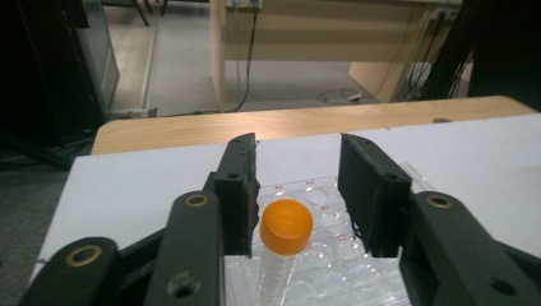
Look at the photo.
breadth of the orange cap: 2.0 cm
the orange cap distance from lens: 11.0 cm
